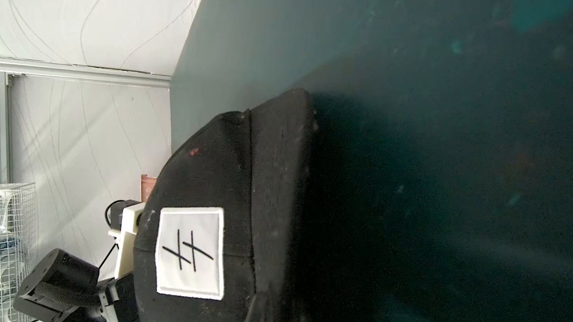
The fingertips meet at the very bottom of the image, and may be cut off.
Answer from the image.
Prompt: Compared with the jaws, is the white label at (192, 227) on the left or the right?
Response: Going by the photo, left.

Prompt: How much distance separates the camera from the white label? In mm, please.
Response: It's about 143 mm away.

